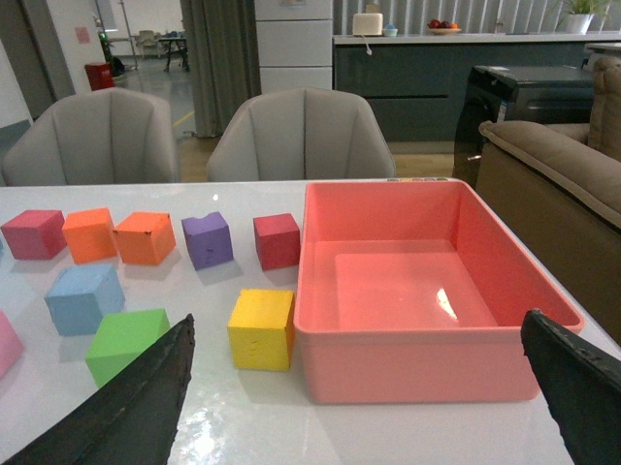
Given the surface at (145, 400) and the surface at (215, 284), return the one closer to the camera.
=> surface at (145, 400)
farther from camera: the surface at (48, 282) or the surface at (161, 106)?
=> surface at (161, 106)
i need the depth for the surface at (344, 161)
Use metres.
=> 1.044
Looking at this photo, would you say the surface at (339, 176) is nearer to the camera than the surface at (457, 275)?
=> no
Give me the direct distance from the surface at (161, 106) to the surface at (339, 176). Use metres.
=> 0.532
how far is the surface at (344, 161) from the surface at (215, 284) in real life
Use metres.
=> 0.607
